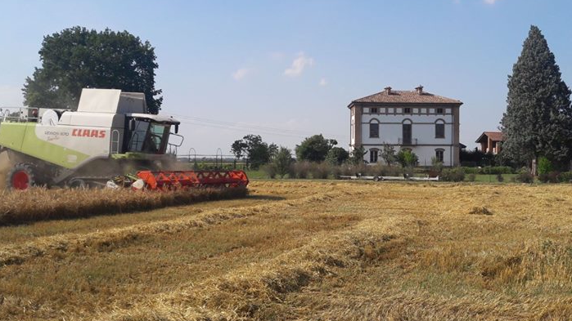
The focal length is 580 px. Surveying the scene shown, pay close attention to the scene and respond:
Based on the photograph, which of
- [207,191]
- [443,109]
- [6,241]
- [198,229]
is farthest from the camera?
[443,109]

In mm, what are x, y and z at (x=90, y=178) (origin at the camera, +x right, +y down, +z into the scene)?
(-6919, 632, 21129)

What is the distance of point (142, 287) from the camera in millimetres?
7328

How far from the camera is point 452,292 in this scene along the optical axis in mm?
7207

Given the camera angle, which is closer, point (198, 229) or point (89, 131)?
point (198, 229)

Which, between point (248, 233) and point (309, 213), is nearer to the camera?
point (248, 233)

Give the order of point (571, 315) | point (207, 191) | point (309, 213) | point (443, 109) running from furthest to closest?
1. point (443, 109)
2. point (207, 191)
3. point (309, 213)
4. point (571, 315)

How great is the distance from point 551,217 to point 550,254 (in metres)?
9.48

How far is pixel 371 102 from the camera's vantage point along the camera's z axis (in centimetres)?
6819

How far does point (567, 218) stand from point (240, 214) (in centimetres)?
984

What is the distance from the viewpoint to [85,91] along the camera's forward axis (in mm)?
23909

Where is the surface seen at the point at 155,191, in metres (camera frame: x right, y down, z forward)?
(-4.25, 1.01, 19.38)

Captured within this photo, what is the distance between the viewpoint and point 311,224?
559 inches

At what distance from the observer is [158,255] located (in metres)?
9.74

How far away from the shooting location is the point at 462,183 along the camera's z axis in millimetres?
39813

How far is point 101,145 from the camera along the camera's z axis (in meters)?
22.2

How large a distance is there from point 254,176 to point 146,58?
66.5 feet

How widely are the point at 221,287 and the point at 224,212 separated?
30.3 ft

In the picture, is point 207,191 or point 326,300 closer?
point 326,300

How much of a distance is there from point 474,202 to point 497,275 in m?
14.9

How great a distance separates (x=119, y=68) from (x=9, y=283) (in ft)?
168

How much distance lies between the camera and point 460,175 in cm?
4439

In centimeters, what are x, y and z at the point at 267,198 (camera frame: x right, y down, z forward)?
(-71, 154, 2341)
